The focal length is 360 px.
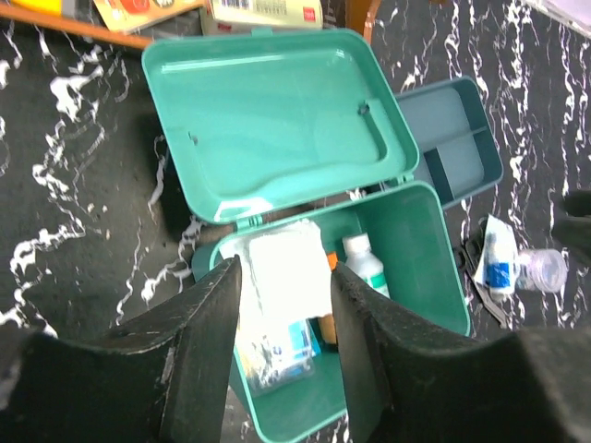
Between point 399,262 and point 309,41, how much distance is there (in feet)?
0.795

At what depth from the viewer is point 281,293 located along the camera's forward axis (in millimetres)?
330

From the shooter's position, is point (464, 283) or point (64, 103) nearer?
point (64, 103)

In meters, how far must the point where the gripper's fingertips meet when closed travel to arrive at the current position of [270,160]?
0.173

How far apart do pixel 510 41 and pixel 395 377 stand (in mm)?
697

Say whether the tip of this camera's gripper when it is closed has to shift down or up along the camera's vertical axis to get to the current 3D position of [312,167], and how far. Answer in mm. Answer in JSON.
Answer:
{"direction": "up", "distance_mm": 68}

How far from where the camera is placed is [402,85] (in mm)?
483

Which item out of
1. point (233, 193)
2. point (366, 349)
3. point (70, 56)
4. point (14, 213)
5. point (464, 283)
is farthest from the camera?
point (464, 283)

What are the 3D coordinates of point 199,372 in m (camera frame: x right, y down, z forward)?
(-0.022, 0.036, 0.089)

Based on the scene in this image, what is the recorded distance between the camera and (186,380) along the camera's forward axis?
3.03 inches

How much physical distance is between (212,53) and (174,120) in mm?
74

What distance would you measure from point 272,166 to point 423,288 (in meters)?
0.201

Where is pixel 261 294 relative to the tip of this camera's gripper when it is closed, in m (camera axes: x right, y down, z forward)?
(-0.022, 0.044, 0.171)

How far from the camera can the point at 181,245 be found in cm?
35.6

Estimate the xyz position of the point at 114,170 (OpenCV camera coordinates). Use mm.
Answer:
(-164, -50, 337)

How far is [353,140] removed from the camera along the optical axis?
1.124 feet

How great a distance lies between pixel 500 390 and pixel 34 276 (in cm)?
36.2

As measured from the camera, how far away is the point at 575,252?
181mm

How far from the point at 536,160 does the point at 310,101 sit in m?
0.453

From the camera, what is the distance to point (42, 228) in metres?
0.311

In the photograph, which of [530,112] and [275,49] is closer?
[275,49]

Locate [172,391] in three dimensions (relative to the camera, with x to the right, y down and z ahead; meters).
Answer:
(-0.022, 0.032, 0.068)

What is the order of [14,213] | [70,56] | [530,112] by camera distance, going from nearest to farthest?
[14,213]
[70,56]
[530,112]

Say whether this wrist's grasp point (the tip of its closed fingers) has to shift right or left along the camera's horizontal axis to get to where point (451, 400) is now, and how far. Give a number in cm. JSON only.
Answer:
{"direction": "right", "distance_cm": 2.4}

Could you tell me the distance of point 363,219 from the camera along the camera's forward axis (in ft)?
1.390

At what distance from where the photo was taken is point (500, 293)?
491 millimetres

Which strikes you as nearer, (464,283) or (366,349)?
(366,349)
